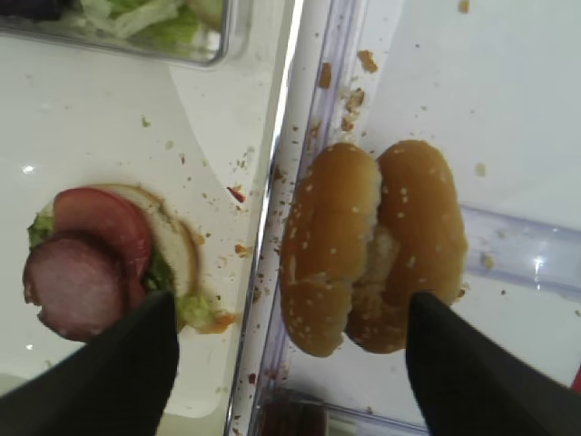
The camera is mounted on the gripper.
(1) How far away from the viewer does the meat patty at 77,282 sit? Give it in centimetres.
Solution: Approximately 21cm
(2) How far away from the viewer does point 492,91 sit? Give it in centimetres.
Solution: Approximately 21cm
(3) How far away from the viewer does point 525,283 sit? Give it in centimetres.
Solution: Approximately 23cm
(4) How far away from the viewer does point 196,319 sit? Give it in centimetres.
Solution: Approximately 24cm
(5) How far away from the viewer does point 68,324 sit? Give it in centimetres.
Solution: Approximately 22cm
